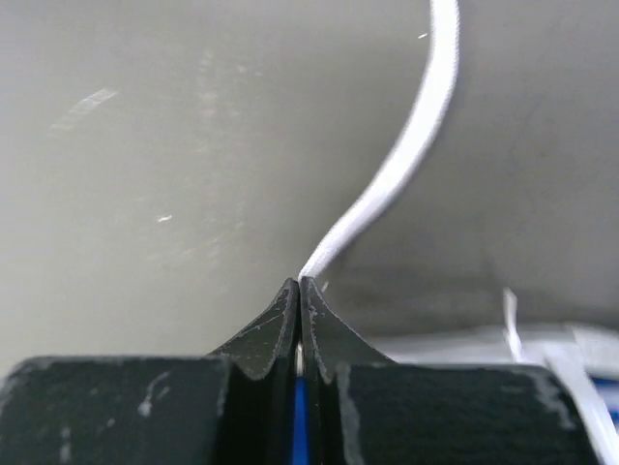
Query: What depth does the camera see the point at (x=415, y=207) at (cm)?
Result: The camera is 15.7 cm from the point at (x=415, y=207).
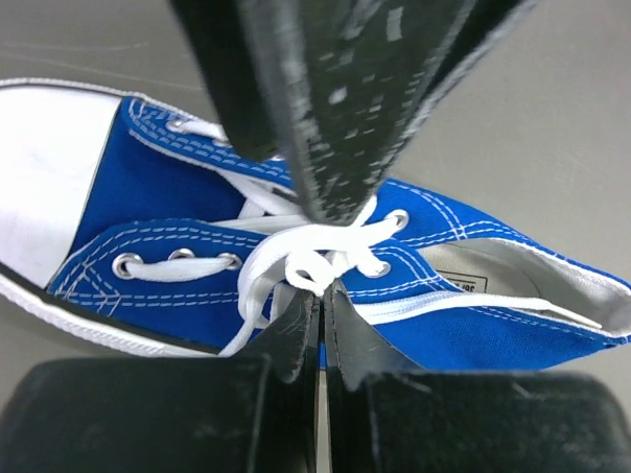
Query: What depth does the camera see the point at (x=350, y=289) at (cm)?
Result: The camera is 14.9 cm from the point at (x=350, y=289).
